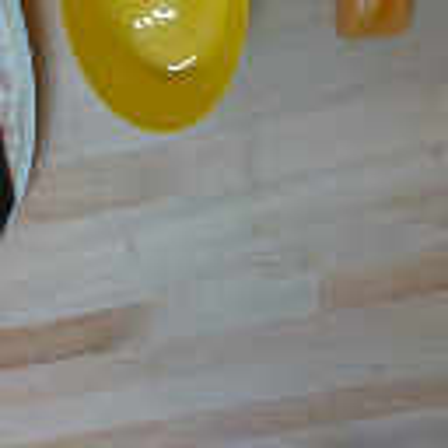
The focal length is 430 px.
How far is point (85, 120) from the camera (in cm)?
33.7
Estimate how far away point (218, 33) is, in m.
0.310
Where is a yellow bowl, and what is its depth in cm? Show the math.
Position in the image: (155, 57)
Edge pixels: (78, 66), (236, 66)
Apparent span = 236 - 78 = 158 px
Real span: about 10.8 cm
Depth = focal length * real span / apparent span = 430 * 10.8 / 158 = 29.4 cm
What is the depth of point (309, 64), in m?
0.322
